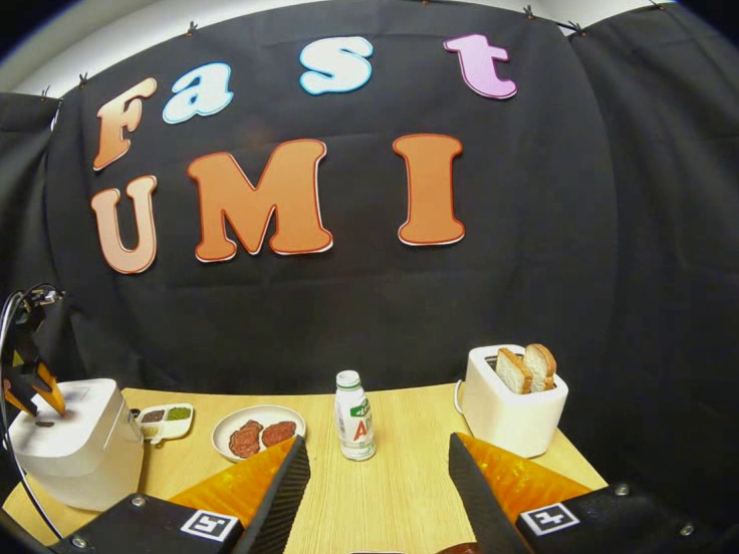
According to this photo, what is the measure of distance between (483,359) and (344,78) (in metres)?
0.838

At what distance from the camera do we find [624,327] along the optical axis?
27.20 inches

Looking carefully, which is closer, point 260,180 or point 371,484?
point 371,484

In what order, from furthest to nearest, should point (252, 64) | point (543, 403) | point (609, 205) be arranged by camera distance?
point (609, 205) > point (252, 64) > point (543, 403)

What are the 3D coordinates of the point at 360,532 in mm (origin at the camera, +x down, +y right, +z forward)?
(405, -14, 316)

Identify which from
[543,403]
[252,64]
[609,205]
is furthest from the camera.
[609,205]

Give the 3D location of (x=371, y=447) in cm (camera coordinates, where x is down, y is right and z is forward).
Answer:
(34.4, 0.2, 50.3)

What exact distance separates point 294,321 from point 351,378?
1.210 ft

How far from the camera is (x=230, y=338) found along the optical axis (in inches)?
32.54

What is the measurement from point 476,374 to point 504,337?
34.4 centimetres

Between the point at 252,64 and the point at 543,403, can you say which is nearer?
the point at 543,403

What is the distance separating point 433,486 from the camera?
408 mm

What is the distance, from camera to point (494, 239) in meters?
0.789

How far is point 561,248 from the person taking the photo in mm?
785

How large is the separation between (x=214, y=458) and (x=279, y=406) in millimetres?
212

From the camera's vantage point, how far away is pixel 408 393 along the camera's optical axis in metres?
0.749

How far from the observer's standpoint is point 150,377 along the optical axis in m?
0.840

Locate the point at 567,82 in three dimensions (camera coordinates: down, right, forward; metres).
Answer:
(-0.717, 0.619, 0.694)

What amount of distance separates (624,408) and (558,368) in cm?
26.8

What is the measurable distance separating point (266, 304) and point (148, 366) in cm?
51.2

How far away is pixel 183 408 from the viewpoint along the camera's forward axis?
0.674 metres

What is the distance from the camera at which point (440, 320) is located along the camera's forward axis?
32.51 inches

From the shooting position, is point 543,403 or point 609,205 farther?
point 609,205
